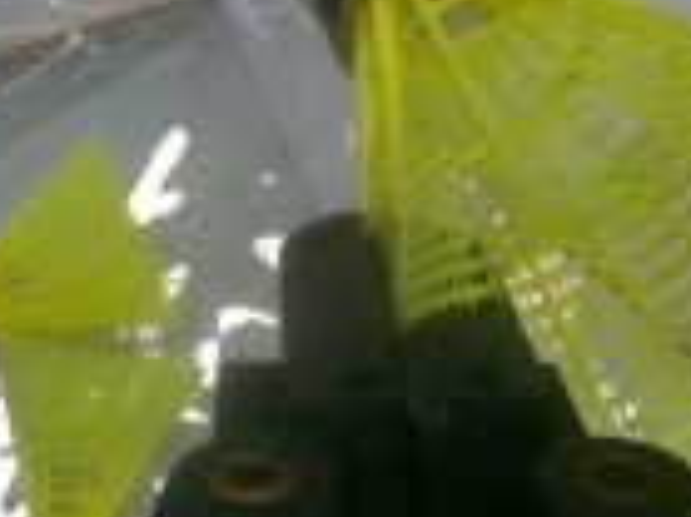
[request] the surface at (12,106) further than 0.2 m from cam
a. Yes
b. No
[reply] a.
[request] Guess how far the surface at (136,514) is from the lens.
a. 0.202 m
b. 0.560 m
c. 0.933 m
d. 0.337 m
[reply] d.
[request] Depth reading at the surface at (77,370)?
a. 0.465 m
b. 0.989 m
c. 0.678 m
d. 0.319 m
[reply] d.
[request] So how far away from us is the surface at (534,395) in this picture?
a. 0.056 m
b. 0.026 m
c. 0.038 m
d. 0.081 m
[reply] d.
